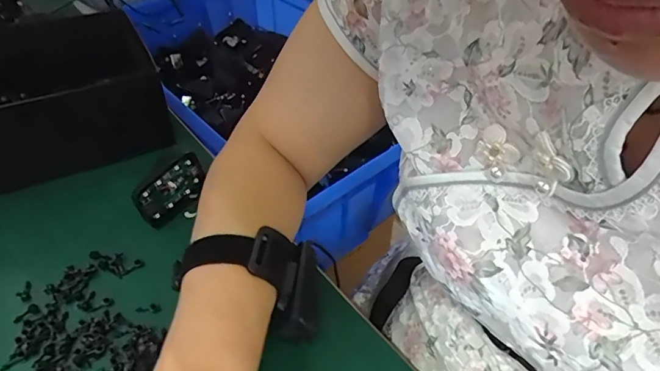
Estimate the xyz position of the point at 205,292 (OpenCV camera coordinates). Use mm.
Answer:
(-72, 62, 255)

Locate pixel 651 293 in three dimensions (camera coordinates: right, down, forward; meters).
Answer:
(0.135, 0.045, 0.184)

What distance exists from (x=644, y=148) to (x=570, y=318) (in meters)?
0.084

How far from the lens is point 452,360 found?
33.1 cm

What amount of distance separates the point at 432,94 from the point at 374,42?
2.06 inches

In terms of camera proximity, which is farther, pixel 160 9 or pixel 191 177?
pixel 160 9

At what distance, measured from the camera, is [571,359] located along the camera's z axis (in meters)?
0.204

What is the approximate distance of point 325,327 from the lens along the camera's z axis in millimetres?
322

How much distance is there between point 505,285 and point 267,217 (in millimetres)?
174

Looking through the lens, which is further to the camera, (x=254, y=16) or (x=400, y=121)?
(x=254, y=16)

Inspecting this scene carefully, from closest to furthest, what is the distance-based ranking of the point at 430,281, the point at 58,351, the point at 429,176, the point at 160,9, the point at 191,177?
1. the point at 429,176
2. the point at 58,351
3. the point at 430,281
4. the point at 191,177
5. the point at 160,9

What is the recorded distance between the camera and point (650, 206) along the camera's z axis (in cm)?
16.7

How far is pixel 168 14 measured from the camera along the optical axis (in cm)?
76.8

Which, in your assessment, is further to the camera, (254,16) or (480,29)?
(254,16)

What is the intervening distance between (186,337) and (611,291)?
21.1cm

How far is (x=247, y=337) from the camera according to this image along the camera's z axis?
0.250 metres

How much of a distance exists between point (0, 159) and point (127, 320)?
21.2 centimetres

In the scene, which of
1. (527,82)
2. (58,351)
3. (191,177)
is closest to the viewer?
(527,82)

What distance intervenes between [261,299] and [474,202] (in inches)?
5.38

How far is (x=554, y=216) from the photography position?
0.702ft

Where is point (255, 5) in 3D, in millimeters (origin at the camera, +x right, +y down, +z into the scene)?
(-153, -371, 907)

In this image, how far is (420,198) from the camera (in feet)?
0.795

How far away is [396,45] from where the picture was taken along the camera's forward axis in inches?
9.24
